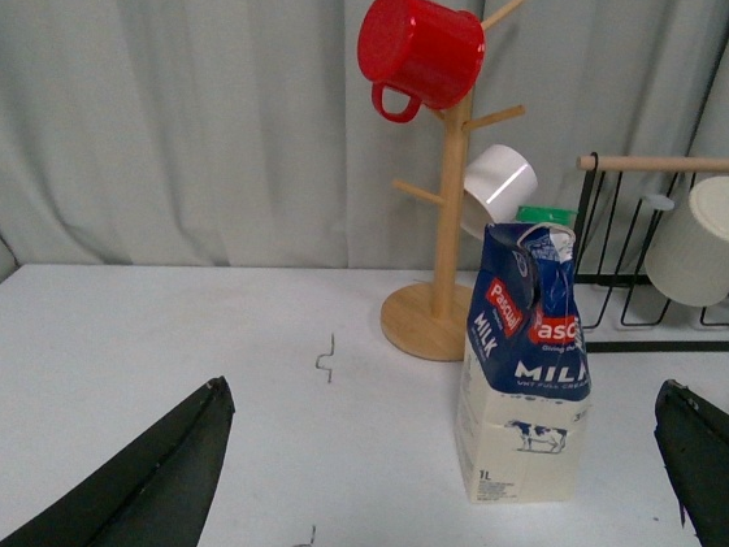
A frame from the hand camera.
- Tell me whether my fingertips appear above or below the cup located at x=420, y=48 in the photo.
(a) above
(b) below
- (b) below
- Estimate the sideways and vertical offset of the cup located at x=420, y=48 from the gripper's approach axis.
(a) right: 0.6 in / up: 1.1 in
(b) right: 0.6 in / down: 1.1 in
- (a) right: 0.6 in / up: 1.1 in
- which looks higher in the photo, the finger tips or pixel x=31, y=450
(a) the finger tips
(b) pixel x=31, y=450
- (a) the finger tips
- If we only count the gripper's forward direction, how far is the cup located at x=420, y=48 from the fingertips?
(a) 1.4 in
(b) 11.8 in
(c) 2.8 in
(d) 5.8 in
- (b) 11.8 in
